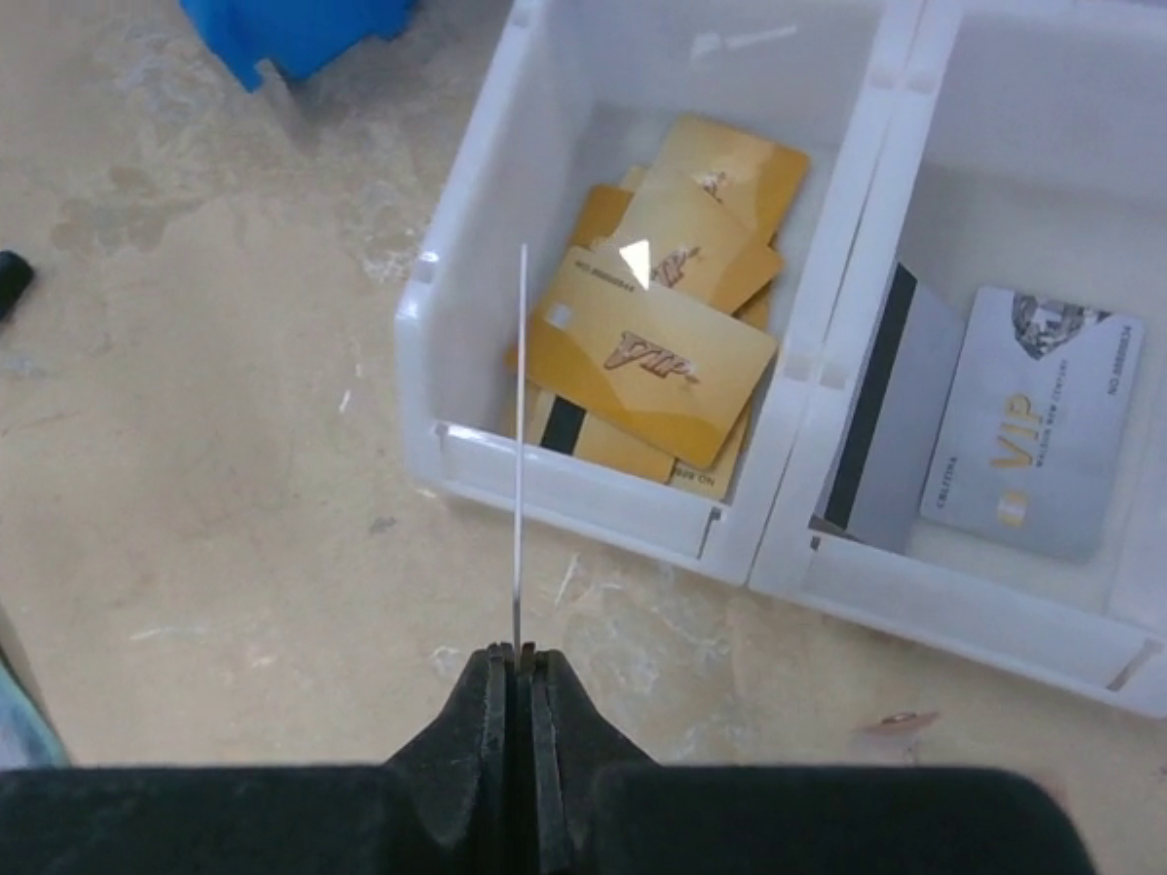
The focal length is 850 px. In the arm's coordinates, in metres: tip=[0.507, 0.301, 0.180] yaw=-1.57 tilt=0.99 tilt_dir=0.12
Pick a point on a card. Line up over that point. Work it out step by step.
Card: at (519, 449)
Going straight down, the gripper lands at: (602, 688)
Error right in the image ≈ -0.019 m
Error up in the image ≈ 0.073 m
Image right, in the arm's axes = (cos(yaw), sin(yaw)) = (cos(-1.57), sin(-1.57)) = (0.001, -1.000)
Image up, in the arm's axes = (-sin(yaw), cos(yaw)) = (1.000, 0.001)
Move = error right × image right + error up × image up = -0.019 × (0.001, -1.000) + 0.073 × (1.000, 0.001) = (0.073, 0.019) m
Goal = tip + move = (0.507, 0.301) + (0.073, 0.019) = (0.580, 0.320) m
Length of the move = √(0.073² + 0.019²) = 0.075 m
Lined up to begin with (within 0.02 m)? 0.075 ≥ 0.02, so no
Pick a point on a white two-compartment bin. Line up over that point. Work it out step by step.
White two-compartment bin: at (628, 490)
Going straight down, the gripper lands at: (602, 688)
Error right in the image ≈ 0.014 m
Error up in the image ≈ 0.060 m
Image right, in the arm's axes = (cos(yaw), sin(yaw)) = (cos(-1.57), sin(-1.57)) = (0.001, -1.000)
Image up, in the arm's axes = (-sin(yaw), cos(yaw)) = (1.000, 0.001)
Move = error right × image right + error up × image up = 0.014 × (0.001, -1.000) + 0.060 × (1.000, 0.001) = (0.060, -0.014) m
Goal = tip + move = (0.507, 0.301) + (0.060, -0.014) = (0.567, 0.287) m
Length of the move = √(0.060² + (-0.014)²) = 0.062 m
Lined up to begin with (within 0.02 m)? 0.062 ≥ 0.02, so no
